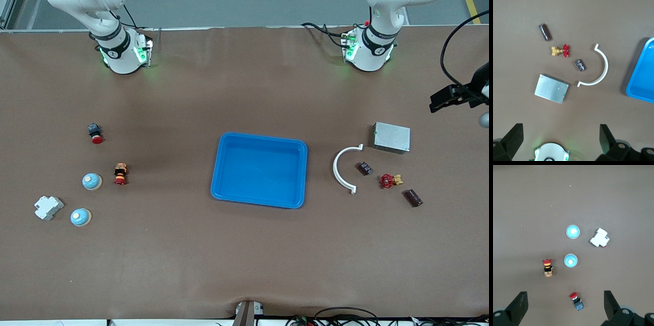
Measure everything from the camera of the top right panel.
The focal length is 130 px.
<question>If I want the fingers aimed exactly at the electrolytic capacitor at [544, 31], how do I shift them without going forward? [centimeters] Use signs: + is right and down.</question>
<answer>-8.8, -22.8</answer>
<question>How far is the electrolytic capacitor at [544, 31] beyond where the jaws currently end, along the gripper axis? [centimeters]</question>
<answer>37.0</answer>
